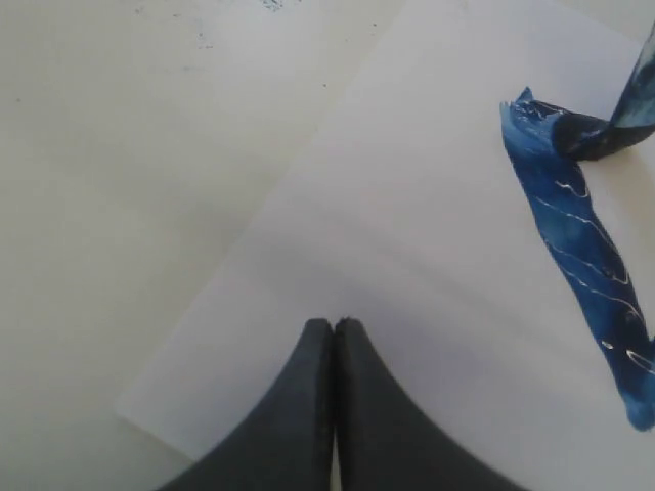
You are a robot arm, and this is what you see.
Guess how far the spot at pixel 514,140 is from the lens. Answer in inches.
about 6.9 inches
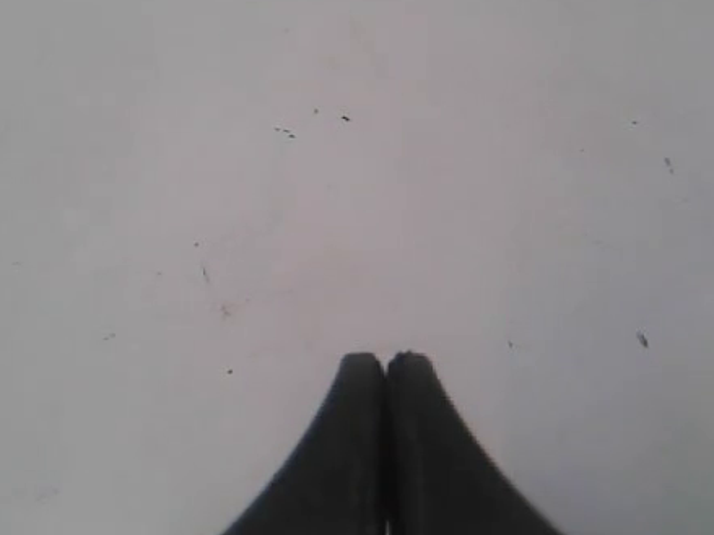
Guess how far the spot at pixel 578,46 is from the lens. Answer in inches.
about 12.4 inches
